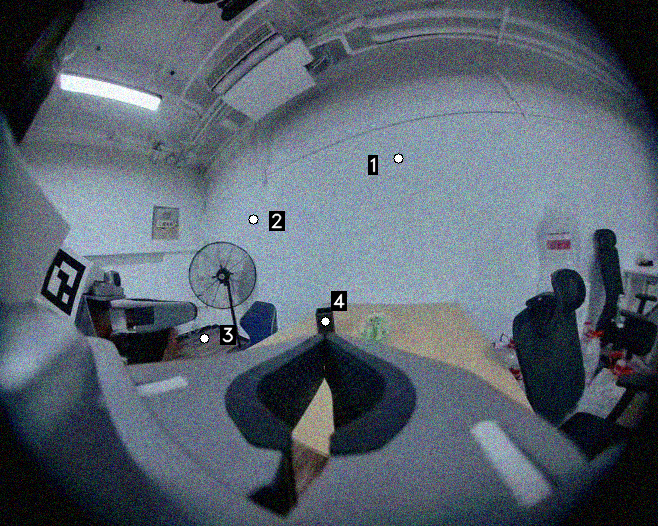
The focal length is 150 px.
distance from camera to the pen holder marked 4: 75 centimeters
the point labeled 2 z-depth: 176 centimeters
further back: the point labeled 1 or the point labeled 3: the point labeled 3
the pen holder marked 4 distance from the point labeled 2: 155 centimeters
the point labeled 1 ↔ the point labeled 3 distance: 358 centimeters
